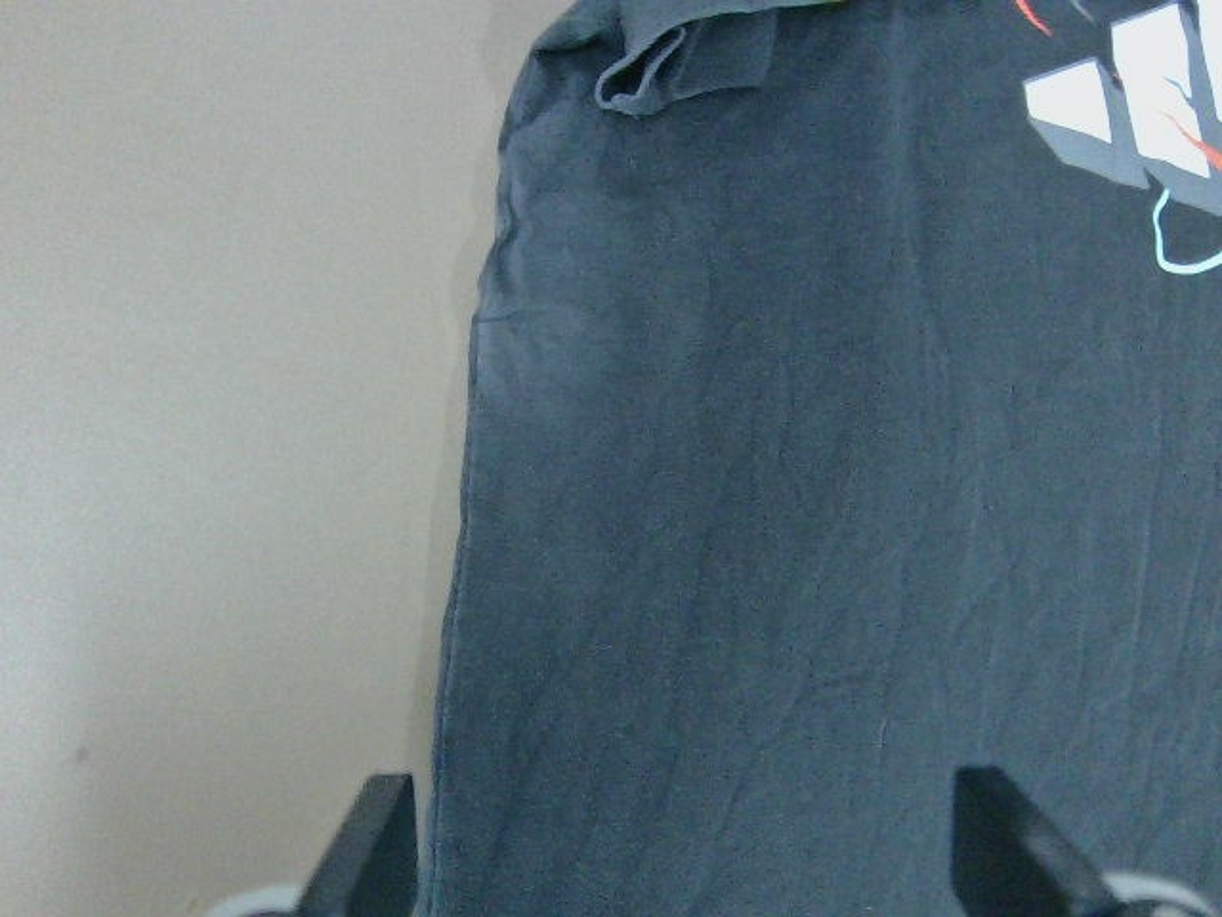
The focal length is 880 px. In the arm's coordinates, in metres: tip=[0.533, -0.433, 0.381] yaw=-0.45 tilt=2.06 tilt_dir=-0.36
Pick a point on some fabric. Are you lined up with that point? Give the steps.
Fabric: at (842, 478)
Going straight down, the gripper lands at: (684, 778)
Gap right in the image ~ 0.153 m
Gap up in the image ~ -0.027 m, after correcting for the viewing angle (in raw pixels, the point is above the landing spot)
Image right, in the arm's axes = (cos(yaw), sin(yaw)) = (cos(-0.45), sin(-0.45)) = (0.900, -0.435)
Image up, in the arm's axes = (-sin(yaw), cos(yaw)) = (0.435, 0.900)
Move = gap right * image right + gap up * image up = 0.153 * (0.900, -0.435) + (-0.027) * (0.435, 0.900) = (0.126, -0.091) m
New position = tip + move = (0.533, -0.433) + (0.126, -0.091) = (0.659, -0.524) m
Distance to move = sqrt(0.126**2 + (-0.091)**2) = 0.155 m
Lined up (within 0.02 m)? 0.155 >= 0.02, so no
